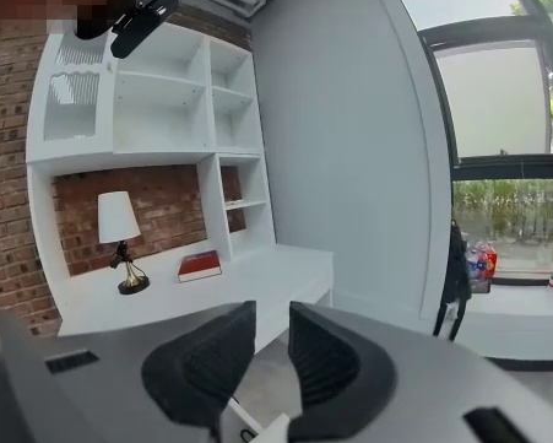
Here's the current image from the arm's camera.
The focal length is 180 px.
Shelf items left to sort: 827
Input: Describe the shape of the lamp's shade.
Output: It is a tapered cylinder, slightly narrower at the top.
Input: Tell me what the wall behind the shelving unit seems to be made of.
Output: Reddish-brown brick
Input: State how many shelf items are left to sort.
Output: 827 items
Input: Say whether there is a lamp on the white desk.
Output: Yes, there is a lamp on the white desk.
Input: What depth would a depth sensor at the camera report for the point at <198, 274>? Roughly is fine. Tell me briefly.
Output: Depth: 687 mm.
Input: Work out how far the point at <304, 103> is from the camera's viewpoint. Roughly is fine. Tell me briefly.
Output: I'd say 1035 mm.
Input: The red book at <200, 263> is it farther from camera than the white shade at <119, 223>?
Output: Yes.
